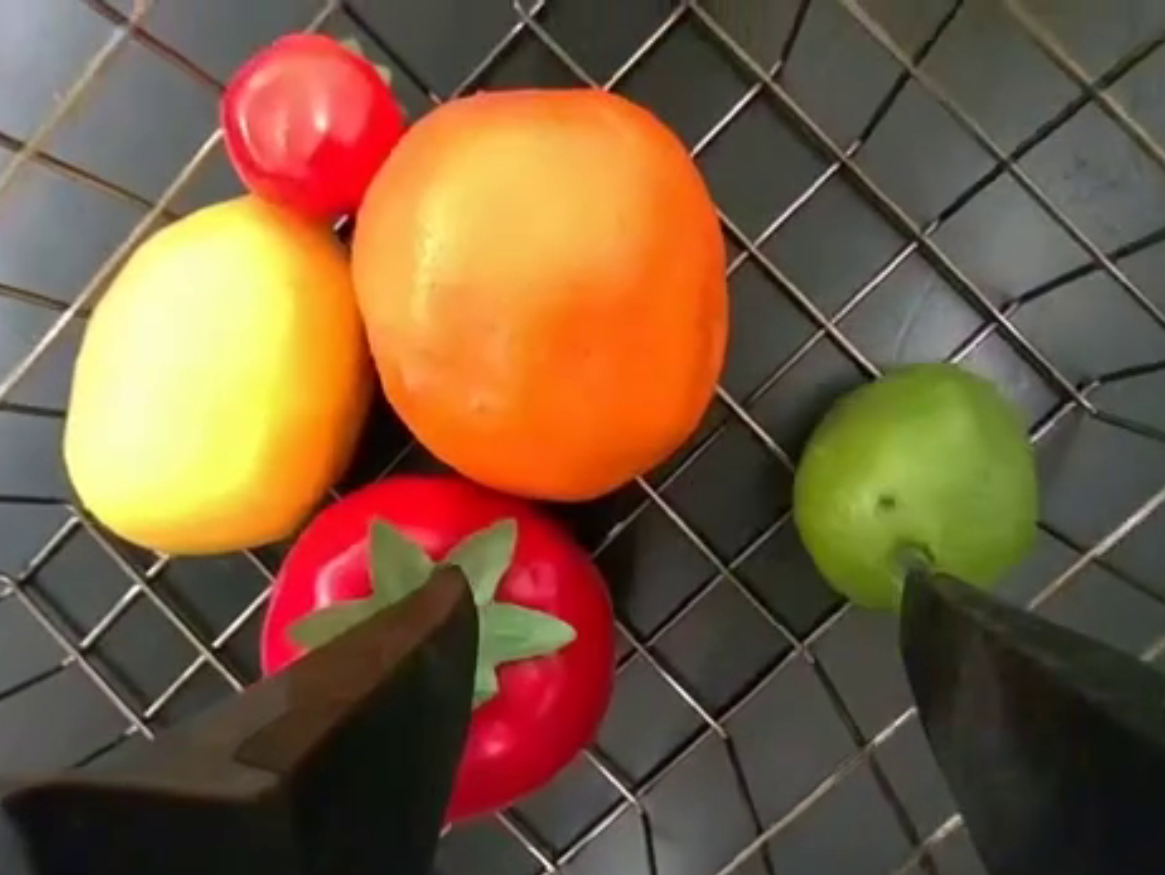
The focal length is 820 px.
**Question:** Getting the lime to the orange fruit at pixel x=538, y=278 means moving it which way on screen, right or left?
A) right
B) left
**Answer:** B

**Question:** quick one: in the image, would the lime go down or up to get to the small red fruit at pixel x=311, y=114?
A) down
B) up
**Answer:** B

**Question:** right or left: where does the lemon have to go to get to the orange fruit at pixel x=538, y=278?
A) right
B) left
**Answer:** A

